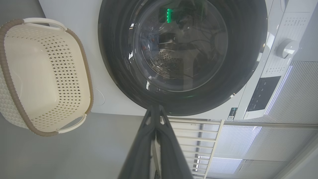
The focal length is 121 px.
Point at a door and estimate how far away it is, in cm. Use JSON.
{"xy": [119, 62], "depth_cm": 40.2}
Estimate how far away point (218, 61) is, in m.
0.394
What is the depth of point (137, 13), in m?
0.355
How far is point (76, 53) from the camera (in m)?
0.415
